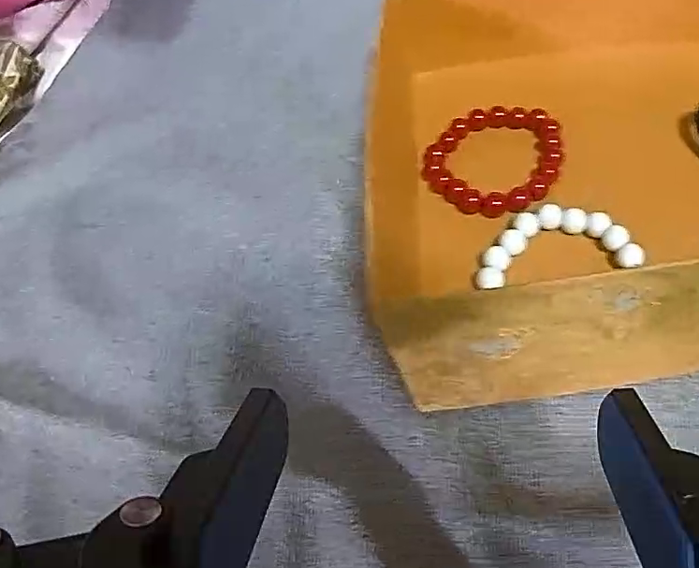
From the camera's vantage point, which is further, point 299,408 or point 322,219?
point 322,219

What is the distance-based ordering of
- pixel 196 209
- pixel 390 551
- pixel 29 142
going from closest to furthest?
pixel 390 551 < pixel 196 209 < pixel 29 142

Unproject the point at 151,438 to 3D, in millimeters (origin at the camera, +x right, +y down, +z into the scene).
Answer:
(-78, 59, 208)

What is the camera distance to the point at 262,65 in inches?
14.07

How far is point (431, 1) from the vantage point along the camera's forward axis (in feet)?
0.868

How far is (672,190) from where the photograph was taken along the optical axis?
20.2 cm

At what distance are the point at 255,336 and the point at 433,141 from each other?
0.122 m

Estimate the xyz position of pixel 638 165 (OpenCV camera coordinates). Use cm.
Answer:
(12.1, -5.0, 21.6)

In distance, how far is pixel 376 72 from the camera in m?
0.204

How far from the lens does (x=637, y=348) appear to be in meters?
0.148

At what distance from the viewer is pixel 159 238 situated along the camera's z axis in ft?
0.916

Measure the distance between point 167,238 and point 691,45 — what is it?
0.985ft

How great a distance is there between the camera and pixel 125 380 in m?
0.229

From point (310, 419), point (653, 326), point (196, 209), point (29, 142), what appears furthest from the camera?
point (29, 142)

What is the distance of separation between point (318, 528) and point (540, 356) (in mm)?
88

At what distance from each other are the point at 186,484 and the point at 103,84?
0.422 m

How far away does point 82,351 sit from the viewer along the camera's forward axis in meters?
0.246

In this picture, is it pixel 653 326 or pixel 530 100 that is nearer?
pixel 653 326

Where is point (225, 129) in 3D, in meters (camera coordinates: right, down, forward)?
(-0.074, -0.088, 0.322)

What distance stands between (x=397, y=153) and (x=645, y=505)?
161 mm

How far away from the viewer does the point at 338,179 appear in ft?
0.878

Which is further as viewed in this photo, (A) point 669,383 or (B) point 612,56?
(B) point 612,56

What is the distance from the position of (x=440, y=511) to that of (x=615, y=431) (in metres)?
0.080
